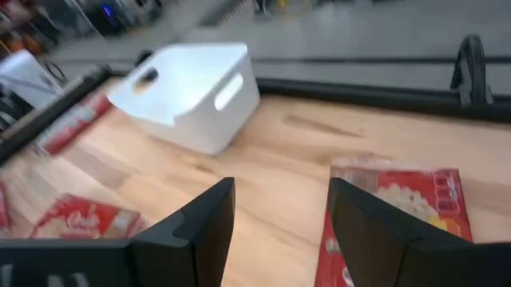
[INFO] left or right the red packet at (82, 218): Left.
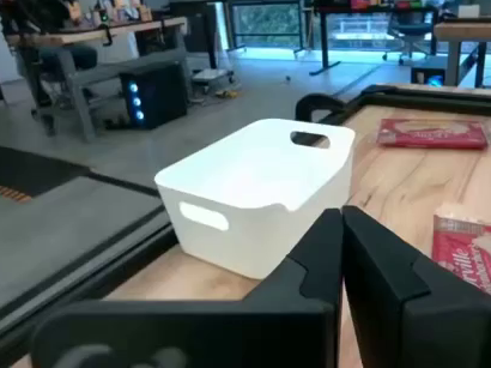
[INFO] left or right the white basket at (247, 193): Left.
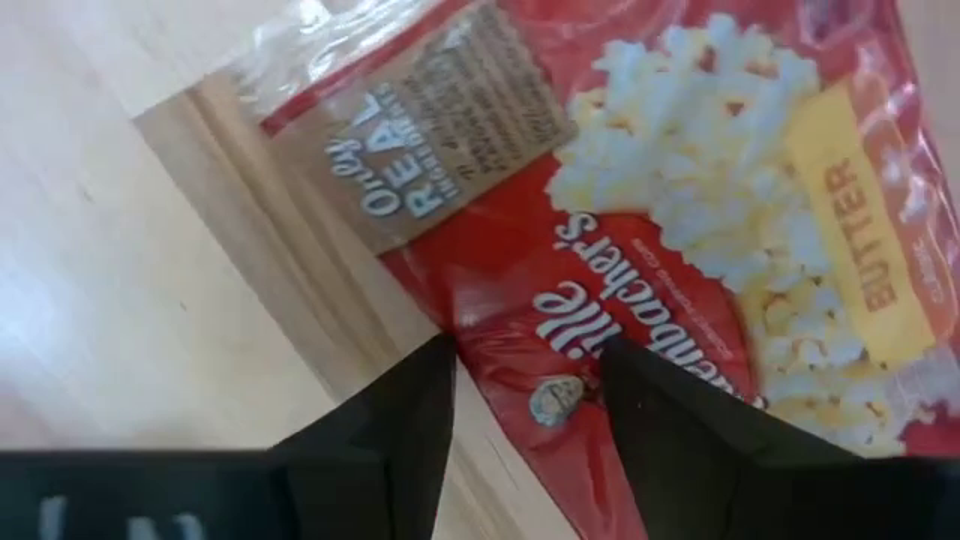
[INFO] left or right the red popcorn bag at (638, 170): Right.
